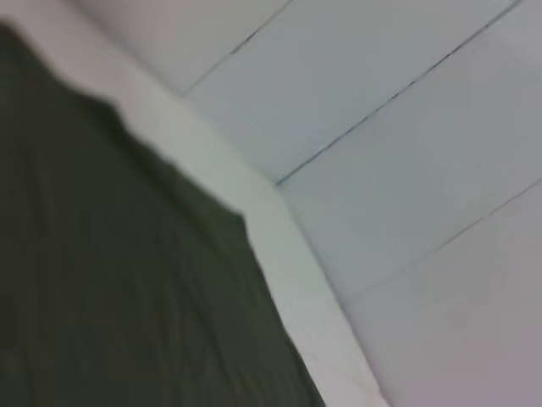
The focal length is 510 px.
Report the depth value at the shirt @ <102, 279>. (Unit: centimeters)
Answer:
The shirt @ <102, 279> sits about 41 cm away.
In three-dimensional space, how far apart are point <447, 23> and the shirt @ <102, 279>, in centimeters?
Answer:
It's about 99 cm.
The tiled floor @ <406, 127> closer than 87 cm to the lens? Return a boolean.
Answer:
False
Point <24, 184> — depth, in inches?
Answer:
It's about 16 in away.
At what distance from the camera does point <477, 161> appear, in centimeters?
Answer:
Around 104 cm.
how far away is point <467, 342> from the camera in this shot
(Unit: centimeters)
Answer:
That's 90 cm.
